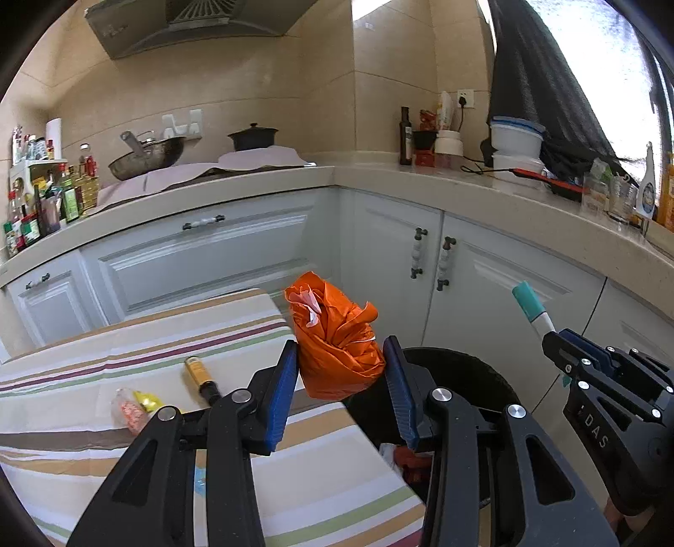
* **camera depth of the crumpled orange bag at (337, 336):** 11 cm
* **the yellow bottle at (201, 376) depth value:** 23 cm
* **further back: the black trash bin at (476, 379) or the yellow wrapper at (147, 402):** the black trash bin
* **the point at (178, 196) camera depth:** 53 cm
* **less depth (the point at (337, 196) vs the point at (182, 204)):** the point at (182, 204)
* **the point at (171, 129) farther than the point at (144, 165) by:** 18 cm
